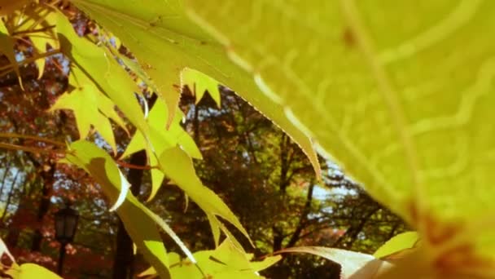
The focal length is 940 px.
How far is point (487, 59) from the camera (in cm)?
32.8
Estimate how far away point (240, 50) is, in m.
0.334
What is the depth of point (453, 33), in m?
0.326
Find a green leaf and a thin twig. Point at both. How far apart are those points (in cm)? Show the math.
Green leaf: pixel (100, 69), depth ~ 69.1 cm
Thin twig: pixel (32, 30), depth ~ 76.5 cm
Offset across the image ~ 7.6 cm
Depth offset = 76.5 - 69.1 = 7.4 cm
Distance = sqrt(offset across the image**2 + depth offset**2) = sqrt(7.6**2 + 7.4**2) = 10.6 cm
